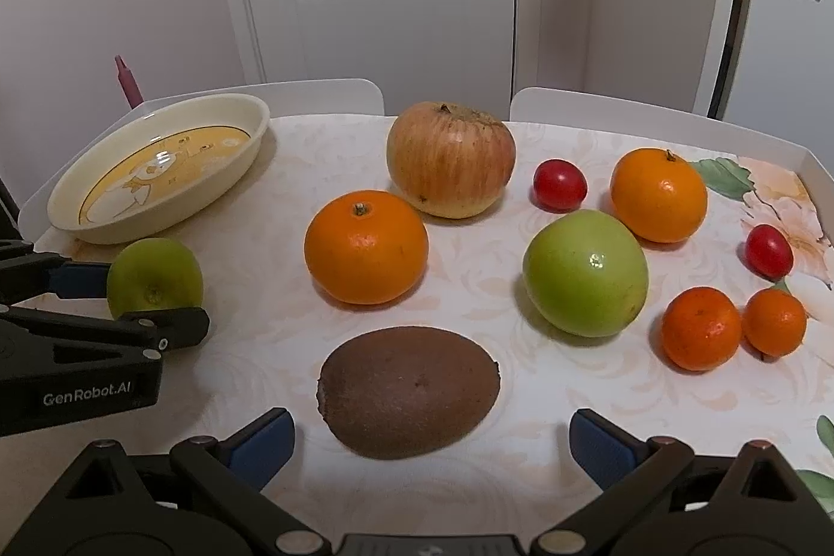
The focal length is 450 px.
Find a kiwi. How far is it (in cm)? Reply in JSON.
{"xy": [404, 392], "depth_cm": 14.4}
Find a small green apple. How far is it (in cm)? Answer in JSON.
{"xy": [154, 272], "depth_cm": 17.8}
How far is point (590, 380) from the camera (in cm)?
18.3
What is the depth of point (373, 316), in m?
0.21
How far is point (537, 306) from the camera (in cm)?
19.0
